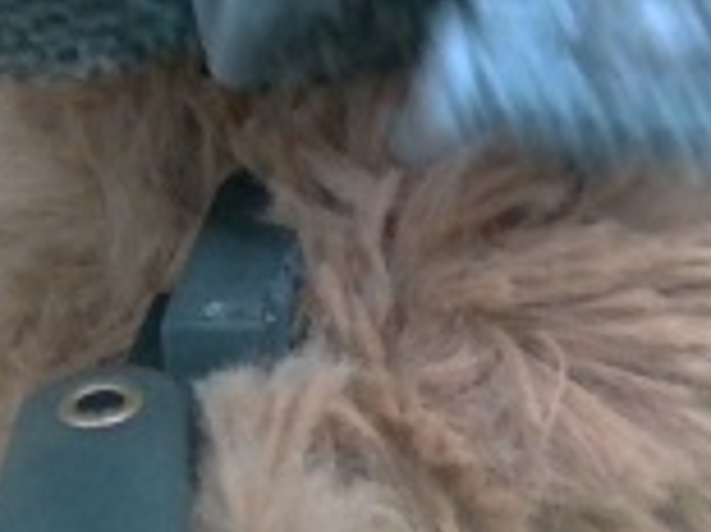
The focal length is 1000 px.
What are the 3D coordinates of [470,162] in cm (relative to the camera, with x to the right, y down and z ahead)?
(1.0, -0.9, 8.4)

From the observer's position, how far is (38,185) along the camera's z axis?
0.10m

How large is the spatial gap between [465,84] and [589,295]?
19 millimetres

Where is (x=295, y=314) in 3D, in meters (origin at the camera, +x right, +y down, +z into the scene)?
(-0.005, 0.004, 0.081)

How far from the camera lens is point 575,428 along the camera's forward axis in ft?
0.24

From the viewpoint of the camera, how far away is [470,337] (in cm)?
7.8

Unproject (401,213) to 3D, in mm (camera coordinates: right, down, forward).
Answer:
(4, -5, 84)

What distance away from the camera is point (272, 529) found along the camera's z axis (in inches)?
2.77

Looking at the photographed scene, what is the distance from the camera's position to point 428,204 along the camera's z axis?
0.275 ft

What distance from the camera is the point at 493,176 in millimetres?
84

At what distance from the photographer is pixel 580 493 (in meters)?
0.07

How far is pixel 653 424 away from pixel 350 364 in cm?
2.3

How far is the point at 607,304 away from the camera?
78mm

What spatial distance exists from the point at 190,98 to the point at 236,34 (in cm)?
1.6

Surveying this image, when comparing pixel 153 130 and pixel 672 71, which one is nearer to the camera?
pixel 672 71

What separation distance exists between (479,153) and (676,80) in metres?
0.02

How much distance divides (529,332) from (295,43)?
31mm

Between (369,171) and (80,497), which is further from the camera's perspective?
(369,171)

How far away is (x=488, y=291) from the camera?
8.0 cm

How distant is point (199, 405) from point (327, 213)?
0.02 meters
